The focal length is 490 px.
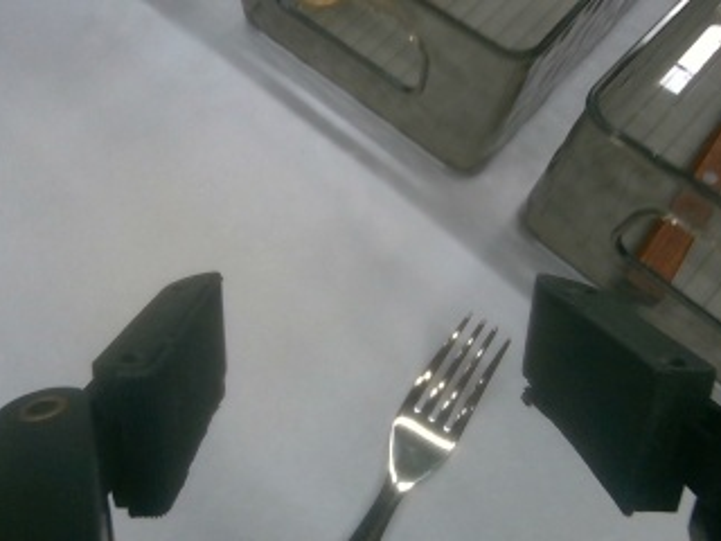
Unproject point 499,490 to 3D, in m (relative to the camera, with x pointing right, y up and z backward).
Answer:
(0.051, -0.081, -0.182)

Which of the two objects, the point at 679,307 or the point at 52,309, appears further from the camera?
the point at 52,309

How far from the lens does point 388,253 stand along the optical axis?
0.695 ft

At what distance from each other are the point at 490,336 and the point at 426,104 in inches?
3.79

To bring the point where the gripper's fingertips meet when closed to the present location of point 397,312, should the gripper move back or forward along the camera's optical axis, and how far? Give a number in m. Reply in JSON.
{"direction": "forward", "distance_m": 0.091}

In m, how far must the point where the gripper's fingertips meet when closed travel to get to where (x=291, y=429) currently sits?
0.096

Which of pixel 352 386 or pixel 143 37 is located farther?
pixel 143 37

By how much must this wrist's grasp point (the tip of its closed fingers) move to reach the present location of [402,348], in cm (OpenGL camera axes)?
(1.5, -2.3, -8.6)

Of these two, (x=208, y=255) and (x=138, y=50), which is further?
(x=138, y=50)

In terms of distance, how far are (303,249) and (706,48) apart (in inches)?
8.75

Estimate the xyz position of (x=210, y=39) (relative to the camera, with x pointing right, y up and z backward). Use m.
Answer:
(-0.078, 0.120, -0.249)

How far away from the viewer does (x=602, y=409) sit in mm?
81

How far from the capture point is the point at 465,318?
7.96 inches

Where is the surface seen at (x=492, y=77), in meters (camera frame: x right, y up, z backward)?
(0.043, 0.064, -0.164)

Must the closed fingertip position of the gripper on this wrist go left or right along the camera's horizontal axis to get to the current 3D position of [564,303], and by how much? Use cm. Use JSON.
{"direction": "right", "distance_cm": 3.5}

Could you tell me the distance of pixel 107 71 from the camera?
24.1 centimetres

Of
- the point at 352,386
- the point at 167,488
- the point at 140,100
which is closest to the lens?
the point at 167,488

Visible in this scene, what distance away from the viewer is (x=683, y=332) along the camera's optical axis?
186 mm

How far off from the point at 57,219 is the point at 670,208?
238mm

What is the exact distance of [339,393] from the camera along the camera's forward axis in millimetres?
192

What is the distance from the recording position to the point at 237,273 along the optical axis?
0.208m

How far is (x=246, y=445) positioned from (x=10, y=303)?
0.398ft

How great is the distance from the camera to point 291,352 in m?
0.197

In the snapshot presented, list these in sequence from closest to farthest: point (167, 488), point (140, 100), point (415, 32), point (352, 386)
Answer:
point (167, 488) < point (415, 32) < point (352, 386) < point (140, 100)

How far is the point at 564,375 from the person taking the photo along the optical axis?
0.091m

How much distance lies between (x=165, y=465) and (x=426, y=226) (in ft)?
0.543

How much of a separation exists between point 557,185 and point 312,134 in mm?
112
